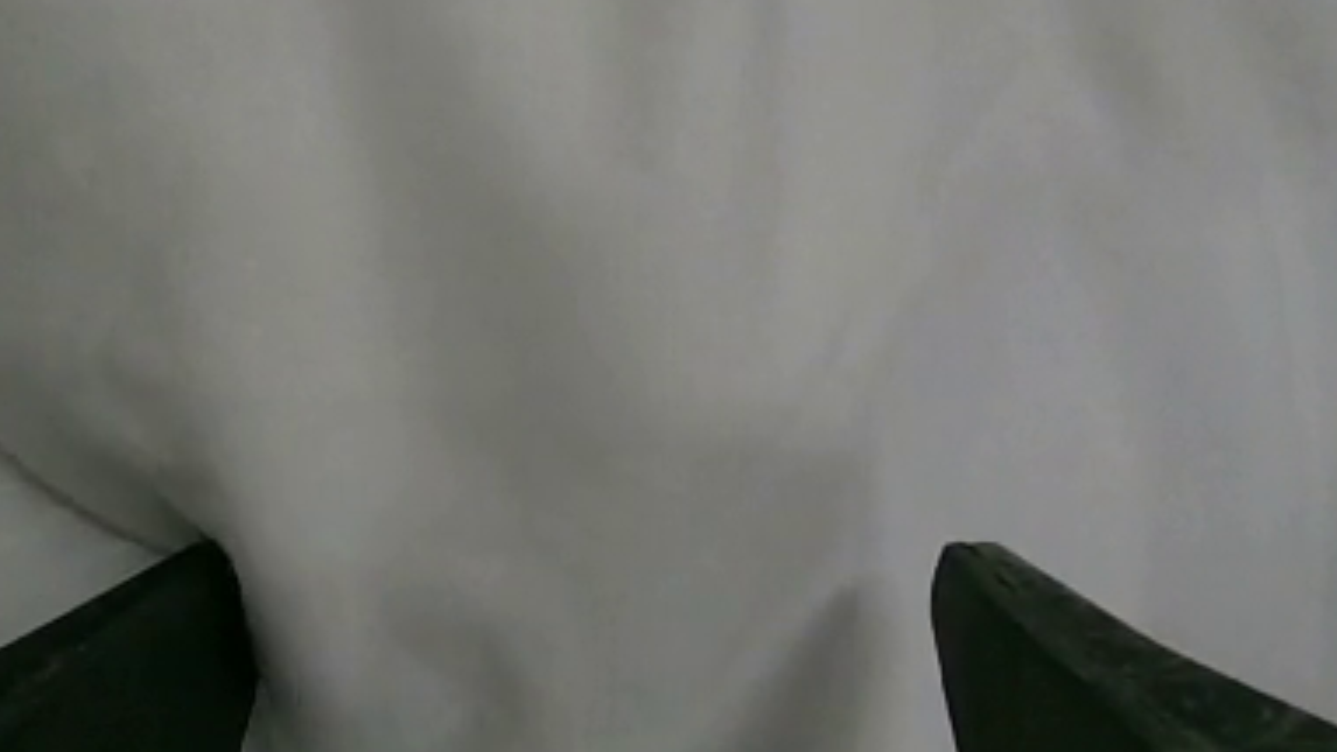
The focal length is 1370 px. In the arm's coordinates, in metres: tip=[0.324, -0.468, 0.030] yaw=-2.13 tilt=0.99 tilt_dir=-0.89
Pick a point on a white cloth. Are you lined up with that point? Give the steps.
White cloth: at (670, 190)
Going straight down, the gripper lands at: (583, 566)
Error right in the picture ≈ 0.009 m
Error up in the picture ≈ 0.042 m
Picture right, in the arm's axes = (cos(yaw), sin(yaw)) = (cos(-2.13), sin(-2.13)) = (-0.531, -0.848)
Picture up, in the arm's axes = (-sin(yaw), cos(yaw)) = (0.848, -0.531)
Move = error right × picture right + error up × picture up = 0.009 × (-0.531, -0.848) + 0.042 × (0.848, -0.531) = (0.031, -0.030) m
New position = tip + move = (0.324, -0.468) + (0.031, -0.030) = (0.355, -0.498) m
Length of the move = √(0.031² + (-0.030)²) = 0.043 m
Lined up (within 0.02 m)? 0.043 ≥ 0.02, so no
